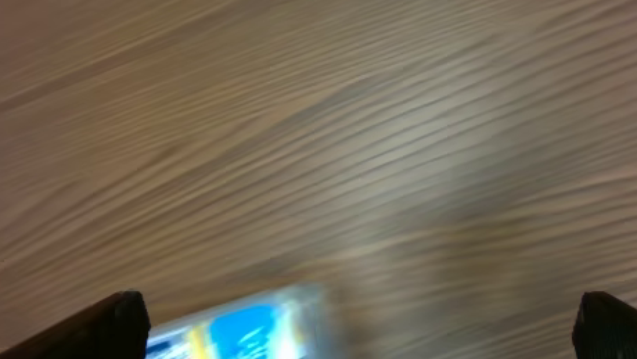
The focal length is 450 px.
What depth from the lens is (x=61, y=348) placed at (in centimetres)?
7.5

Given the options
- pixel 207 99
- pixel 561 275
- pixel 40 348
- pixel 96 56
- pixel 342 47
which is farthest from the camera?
pixel 96 56

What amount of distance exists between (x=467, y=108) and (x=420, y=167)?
0.181 ft

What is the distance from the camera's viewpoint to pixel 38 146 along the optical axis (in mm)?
419

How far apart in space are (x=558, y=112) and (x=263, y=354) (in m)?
0.266

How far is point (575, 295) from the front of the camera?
29.8 centimetres

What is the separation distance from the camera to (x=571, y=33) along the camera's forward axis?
302 millimetres

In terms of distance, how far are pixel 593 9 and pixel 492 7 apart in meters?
0.070

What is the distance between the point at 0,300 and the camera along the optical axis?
422 mm

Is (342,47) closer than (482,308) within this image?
No

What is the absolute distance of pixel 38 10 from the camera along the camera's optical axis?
425mm

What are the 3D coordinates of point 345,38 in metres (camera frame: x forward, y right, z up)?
(0.347, 0.022, 0.111)

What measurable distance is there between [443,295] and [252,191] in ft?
0.542

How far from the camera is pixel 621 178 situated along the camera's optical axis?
0.958 ft

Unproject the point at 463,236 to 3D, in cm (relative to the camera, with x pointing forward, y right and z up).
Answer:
(32.0, 10.5, -4.1)

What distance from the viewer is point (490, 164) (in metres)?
0.316

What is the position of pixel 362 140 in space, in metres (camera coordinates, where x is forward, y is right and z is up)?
(0.341, 0.034, 0.030)

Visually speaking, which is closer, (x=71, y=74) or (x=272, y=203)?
(x=272, y=203)

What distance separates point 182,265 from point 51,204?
137 mm

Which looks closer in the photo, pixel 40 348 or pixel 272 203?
pixel 40 348

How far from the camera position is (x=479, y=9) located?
1.049 feet

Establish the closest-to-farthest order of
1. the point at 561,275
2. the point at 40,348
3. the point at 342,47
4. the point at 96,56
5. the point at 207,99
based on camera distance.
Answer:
the point at 40,348
the point at 561,275
the point at 342,47
the point at 207,99
the point at 96,56

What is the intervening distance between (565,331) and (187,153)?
0.314 metres
